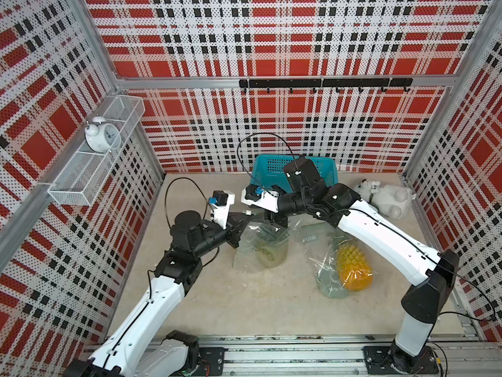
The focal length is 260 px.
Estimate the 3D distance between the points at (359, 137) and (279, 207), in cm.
69.7
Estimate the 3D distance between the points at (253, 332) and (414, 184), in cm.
97.8
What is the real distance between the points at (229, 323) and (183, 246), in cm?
39.1
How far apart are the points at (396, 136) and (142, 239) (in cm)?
113.4
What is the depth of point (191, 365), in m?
0.670
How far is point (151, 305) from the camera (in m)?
0.486
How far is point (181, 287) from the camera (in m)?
0.534
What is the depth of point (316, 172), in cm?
56.6
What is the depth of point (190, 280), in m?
0.564
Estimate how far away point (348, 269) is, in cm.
83.3
